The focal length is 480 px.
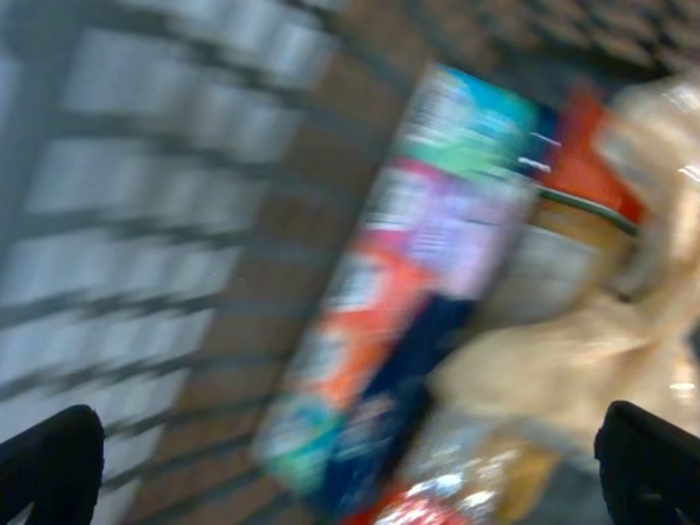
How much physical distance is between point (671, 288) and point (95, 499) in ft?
0.794

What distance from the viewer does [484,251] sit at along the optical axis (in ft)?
0.821

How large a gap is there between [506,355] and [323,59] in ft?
0.559

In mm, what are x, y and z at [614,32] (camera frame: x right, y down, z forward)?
(132, -114, 228)

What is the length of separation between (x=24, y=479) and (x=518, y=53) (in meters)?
0.302

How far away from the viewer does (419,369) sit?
267mm

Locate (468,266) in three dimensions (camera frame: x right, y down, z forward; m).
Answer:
(0.064, 0.002, 0.253)

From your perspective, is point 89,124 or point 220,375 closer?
point 89,124

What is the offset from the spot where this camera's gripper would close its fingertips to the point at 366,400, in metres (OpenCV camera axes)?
(0.007, 0.048, 0.186)

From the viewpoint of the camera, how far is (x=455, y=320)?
259 millimetres

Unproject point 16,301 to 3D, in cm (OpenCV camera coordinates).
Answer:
(-11.3, 1.3, 16.4)

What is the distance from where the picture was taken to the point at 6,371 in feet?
0.573

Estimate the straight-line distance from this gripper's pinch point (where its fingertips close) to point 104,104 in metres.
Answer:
0.133

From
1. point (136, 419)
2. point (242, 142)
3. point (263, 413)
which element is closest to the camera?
point (242, 142)

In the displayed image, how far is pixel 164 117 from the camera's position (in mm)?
179

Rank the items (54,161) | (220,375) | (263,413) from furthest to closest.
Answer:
1. (263,413)
2. (220,375)
3. (54,161)

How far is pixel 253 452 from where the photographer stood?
31.4 cm

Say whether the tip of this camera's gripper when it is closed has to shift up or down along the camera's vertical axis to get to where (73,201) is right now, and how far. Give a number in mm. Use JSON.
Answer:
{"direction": "up", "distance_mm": 55}

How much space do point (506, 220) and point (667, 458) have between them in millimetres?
187

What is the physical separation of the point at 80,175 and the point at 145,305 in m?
0.074

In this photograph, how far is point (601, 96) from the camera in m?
0.238

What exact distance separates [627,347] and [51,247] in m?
0.246

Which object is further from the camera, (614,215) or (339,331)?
(339,331)

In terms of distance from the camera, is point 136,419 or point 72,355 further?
point 136,419

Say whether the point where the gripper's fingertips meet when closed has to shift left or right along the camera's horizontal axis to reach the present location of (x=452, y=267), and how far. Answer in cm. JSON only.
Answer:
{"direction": "right", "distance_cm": 5.4}

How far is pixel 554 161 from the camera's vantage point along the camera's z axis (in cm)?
23.8

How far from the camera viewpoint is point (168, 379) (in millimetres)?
251
